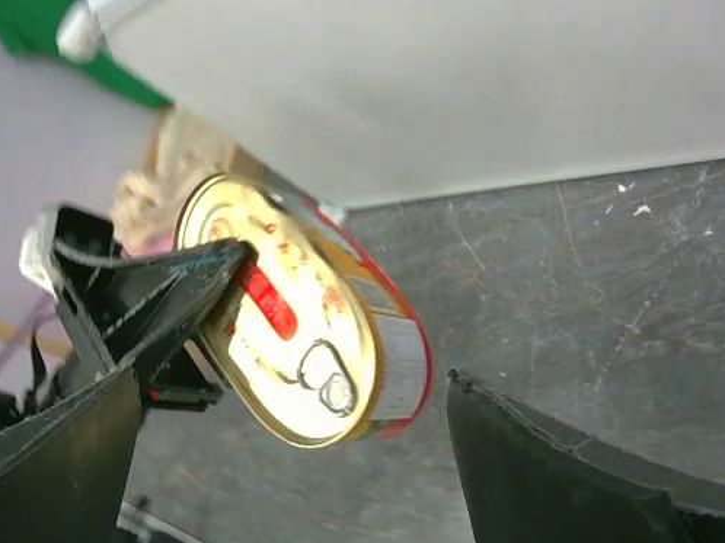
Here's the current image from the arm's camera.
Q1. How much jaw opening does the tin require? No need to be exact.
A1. 8 cm

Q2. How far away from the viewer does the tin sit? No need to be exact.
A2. 22 cm

